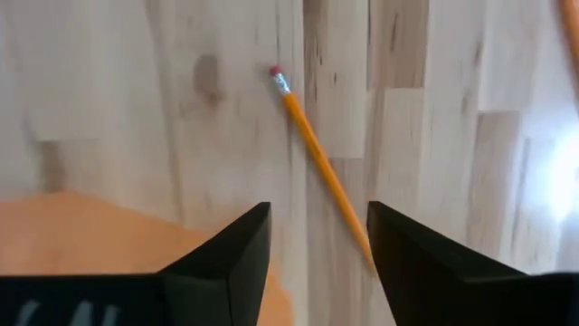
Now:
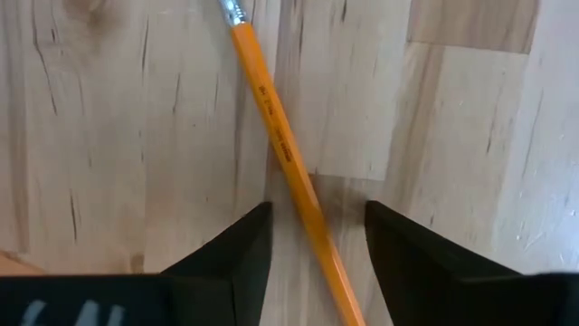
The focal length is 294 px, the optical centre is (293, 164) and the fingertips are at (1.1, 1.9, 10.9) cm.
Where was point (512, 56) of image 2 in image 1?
[416, 89]
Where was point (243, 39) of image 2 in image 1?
[291, 99]
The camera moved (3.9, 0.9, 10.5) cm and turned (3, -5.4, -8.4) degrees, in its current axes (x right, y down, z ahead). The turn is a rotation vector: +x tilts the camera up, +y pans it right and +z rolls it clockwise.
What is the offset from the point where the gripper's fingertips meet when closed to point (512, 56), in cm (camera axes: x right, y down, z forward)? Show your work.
Same point in image 1: (416, 89)
Lens distortion: small
Without the rotation = (416, 89) rotated by (-3, 5.4, 8.4) degrees = (457, 123)
Disparity in y = 123 − 56 = 67 px
Pixels from centre = 123 − 164 = -41 px
Depth = (focal length × move down − pixels from centre × move ahead) ÷ disparity = (294 × 0.9 − (-41) × 10.5) ÷ 67 = (264.6 − (-430.5)) ÷ 67 = 695.1 ÷ 67 = 10.4 cm
Right of the camera ≈ 7.9 cm
Down from the camera ≈ -3.9 cm
From the fingertips = (right, down, depth) − fingertips = (7.9, -3.9, 10.4) − (1.1, 1.9, 10.9) = (6.8, -5.8, -0.5) cm
Between the fingers? no
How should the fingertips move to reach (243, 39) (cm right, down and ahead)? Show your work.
Same point in image 1: (291, 99)
Lens distortion: small
Without the rotation = (291, 99) rotated by (-3, 5.4, 8.4) degrees = (327, 117)
Disparity in x = 327 − 243 = 84 px
Pixels from centre = 327 − 293 = 34 px
Depth = (focal length × move right − pixels from centre × move ahead) ÷ disparity = (294 × 3.9 − 34 × 10.5) ÷ 84 = (1146.6 − 357) ÷ 84 = 789.6 ÷ 84 = 9.4 cm
Right of the camera = (x − centre x) × depth ÷ focal length = (243 − 293) × 9.4 ÷ 294 = -1.6 cm
Down from the camera = (y − centre y) × depth ÷ focal length = (39 − 164) × 9.4 ÷ 294 = -4.0 cm
From the fingertips = (right, down, depth) − fingertips = (-1.6, -4.0, 9.4) − (1.1, 1.9, 10.9) = (-2.7, -5.9, -1.5) cm
Between the fingers? no
